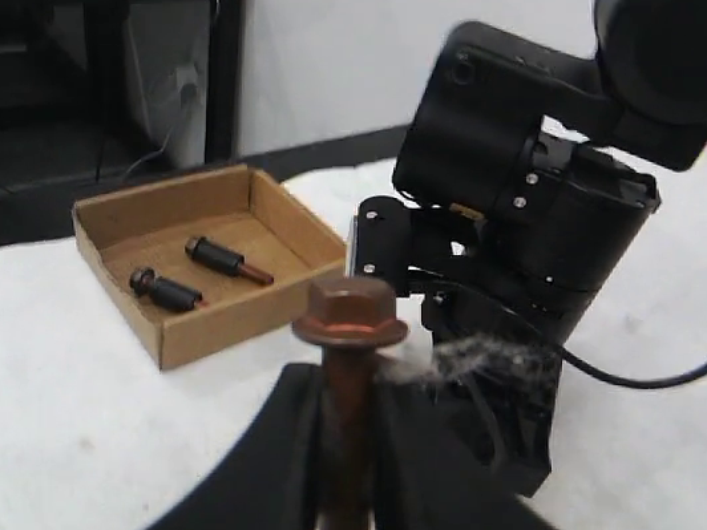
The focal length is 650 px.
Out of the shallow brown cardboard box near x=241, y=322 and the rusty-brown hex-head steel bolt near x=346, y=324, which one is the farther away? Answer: the shallow brown cardboard box
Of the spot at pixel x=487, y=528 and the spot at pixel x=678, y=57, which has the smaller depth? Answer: the spot at pixel x=487, y=528
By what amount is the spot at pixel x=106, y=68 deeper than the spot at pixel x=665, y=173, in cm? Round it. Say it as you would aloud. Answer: one hundred twenty-six centimetres
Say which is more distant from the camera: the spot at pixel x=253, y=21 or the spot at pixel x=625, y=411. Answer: the spot at pixel x=253, y=21
